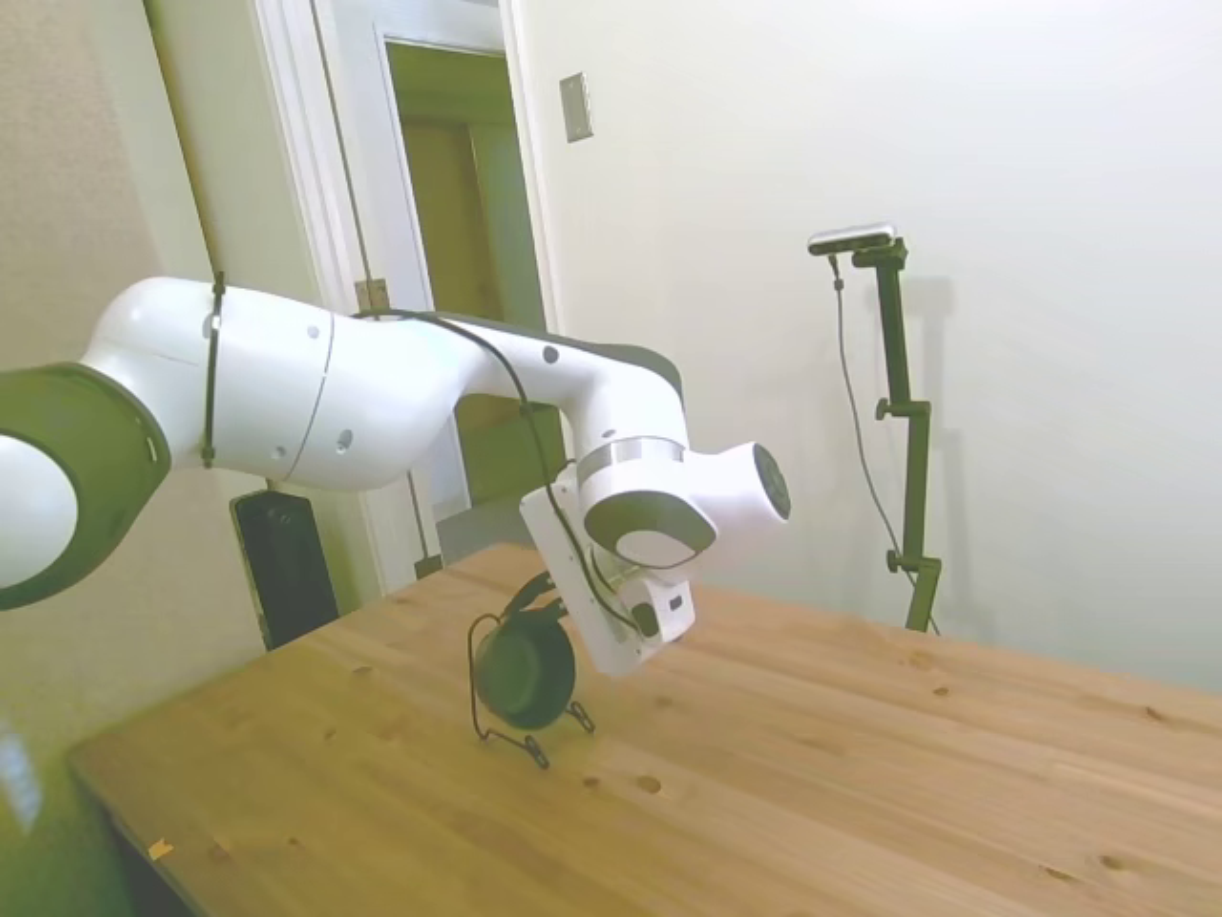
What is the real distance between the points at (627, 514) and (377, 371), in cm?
20.8
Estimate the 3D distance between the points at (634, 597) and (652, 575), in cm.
2.8
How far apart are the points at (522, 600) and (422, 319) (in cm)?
36.4
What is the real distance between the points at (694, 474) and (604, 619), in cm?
21.2
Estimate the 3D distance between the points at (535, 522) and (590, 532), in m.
0.18
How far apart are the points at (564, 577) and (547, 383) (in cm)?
22.5
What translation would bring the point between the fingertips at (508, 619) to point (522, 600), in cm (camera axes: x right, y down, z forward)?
1.8, -2.6, -2.9
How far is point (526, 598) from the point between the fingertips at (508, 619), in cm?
4.9
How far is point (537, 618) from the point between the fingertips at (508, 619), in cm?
5.2
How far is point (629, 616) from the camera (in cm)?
68.7
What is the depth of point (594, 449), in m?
0.58
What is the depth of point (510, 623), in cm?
79.3
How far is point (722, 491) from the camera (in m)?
0.58
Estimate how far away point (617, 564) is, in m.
0.67
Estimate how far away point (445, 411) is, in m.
0.48
